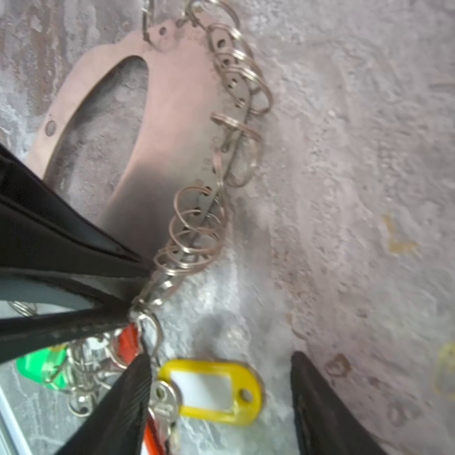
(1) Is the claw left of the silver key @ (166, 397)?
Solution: No
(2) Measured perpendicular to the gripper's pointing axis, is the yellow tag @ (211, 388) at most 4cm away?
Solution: Yes
